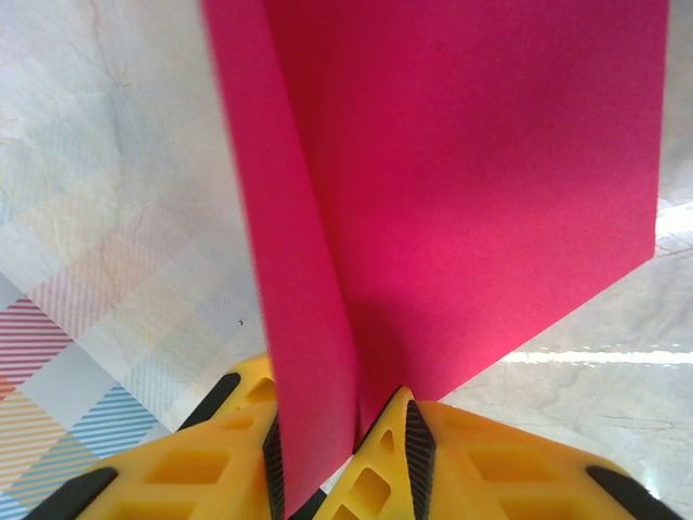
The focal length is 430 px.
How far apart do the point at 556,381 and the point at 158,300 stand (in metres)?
0.24

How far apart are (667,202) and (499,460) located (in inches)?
2.55

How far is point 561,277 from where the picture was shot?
9.9cm

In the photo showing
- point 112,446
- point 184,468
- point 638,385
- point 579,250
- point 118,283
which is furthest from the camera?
point 112,446

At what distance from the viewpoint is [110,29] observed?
14.2cm

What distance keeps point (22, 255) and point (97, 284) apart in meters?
0.13

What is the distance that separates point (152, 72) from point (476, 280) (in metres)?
0.13

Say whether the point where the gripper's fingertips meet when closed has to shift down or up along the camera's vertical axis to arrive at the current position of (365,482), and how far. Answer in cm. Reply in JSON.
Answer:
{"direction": "down", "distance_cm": 3.0}

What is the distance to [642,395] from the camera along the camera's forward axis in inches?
4.91

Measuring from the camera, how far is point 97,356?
519 mm

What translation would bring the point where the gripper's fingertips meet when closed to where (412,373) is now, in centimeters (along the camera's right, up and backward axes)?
(2.0, 0.1, -3.6)

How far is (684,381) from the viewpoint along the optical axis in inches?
4.50

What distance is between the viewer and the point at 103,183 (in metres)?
0.22

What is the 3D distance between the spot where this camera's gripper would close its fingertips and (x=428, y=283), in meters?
0.04

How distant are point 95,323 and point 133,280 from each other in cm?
17.8

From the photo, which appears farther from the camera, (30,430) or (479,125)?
(30,430)

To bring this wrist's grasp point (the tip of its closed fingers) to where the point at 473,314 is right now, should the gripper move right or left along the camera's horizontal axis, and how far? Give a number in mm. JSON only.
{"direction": "right", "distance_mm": 33}

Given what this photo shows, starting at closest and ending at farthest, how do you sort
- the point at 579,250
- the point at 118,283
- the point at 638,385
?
1. the point at 579,250
2. the point at 638,385
3. the point at 118,283

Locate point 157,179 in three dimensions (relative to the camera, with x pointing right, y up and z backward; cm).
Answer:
(-8.1, 3.6, -18.6)

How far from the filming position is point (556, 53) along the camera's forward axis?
0.240 ft

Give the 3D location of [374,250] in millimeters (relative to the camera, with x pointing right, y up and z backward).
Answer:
(9, 3, -112)

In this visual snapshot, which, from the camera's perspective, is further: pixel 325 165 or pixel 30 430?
pixel 30 430

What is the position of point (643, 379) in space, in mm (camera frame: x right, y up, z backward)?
(87, -34, -121)

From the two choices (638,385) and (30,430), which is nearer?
(638,385)

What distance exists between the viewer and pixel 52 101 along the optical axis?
19.1cm

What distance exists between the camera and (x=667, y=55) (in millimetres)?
74

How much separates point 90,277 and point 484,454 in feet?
1.12
